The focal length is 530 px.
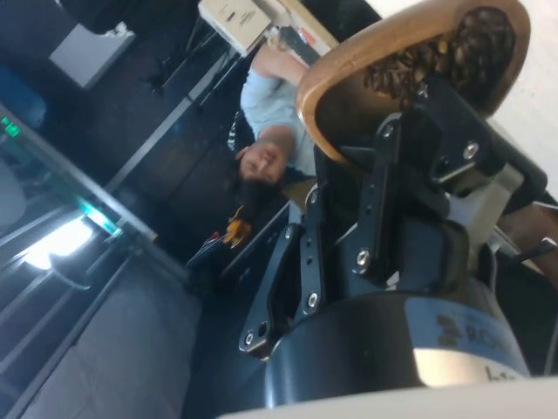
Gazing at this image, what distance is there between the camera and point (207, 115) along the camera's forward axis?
4512mm

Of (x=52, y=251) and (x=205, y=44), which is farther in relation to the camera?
(x=205, y=44)

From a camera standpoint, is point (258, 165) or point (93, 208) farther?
point (93, 208)

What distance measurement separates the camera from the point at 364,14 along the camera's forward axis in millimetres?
1402

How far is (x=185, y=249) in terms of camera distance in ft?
15.556

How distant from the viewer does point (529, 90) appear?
0.506 metres

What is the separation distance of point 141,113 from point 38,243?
4.986 feet

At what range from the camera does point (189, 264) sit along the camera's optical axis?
3876 mm

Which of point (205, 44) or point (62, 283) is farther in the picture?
point (205, 44)

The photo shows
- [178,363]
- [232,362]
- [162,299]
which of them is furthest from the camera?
[162,299]

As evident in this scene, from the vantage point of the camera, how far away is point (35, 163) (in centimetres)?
416.5

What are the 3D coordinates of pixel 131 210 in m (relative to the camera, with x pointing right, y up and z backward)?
(-1.289, 0.068, -4.572)

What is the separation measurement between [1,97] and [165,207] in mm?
1520

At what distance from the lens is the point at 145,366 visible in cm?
326.9

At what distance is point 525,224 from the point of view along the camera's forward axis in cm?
109.9

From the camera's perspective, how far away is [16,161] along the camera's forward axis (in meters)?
4.119

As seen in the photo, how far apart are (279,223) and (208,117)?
3.584 feet

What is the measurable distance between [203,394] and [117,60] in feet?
8.975

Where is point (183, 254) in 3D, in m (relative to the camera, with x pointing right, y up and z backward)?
(-0.875, -0.321, -4.756)

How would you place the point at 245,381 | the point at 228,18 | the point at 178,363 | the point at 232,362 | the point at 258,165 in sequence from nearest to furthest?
the point at 228,18 < the point at 258,165 < the point at 245,381 < the point at 232,362 < the point at 178,363

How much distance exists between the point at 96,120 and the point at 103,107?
124 millimetres

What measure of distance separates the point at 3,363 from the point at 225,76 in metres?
2.778

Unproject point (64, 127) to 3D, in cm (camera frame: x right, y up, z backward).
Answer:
(-177.9, 74.7, -439.9)
